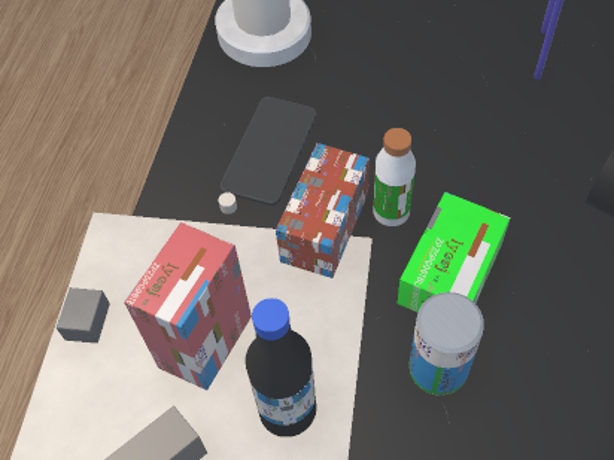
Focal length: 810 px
What's the camera's distance to the box @ (324, 210)?

roughly 90.3 cm

Distance of the surface at (450, 235) relative to the surface at (146, 33)?

roughly 169.0 cm

Camera distance of the bottle @ (394, 179)?

roughly 89.2 cm

How far is the surface at (137, 158) from where the picture was taken?

roughly 213.2 cm

Calculate the distance from the box @ (324, 210) to the bottle @ (394, 179).

roughly 8.6 cm

is the surface at (450, 235) closer than 60 cm to the camera

nope

